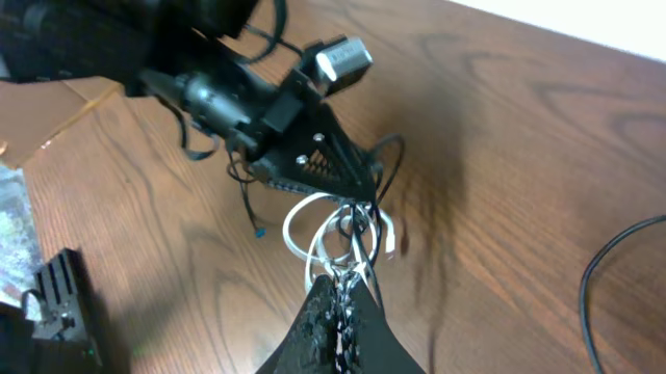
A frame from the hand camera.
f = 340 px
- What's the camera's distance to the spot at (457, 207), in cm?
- Around 38.8 cm
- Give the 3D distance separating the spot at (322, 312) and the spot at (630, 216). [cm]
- Around 39.5 cm
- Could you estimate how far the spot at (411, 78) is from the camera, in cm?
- Around 50.9 cm
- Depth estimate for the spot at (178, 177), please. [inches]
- Around 22.0 in
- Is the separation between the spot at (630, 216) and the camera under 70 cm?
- Yes
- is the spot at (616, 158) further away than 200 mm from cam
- Yes
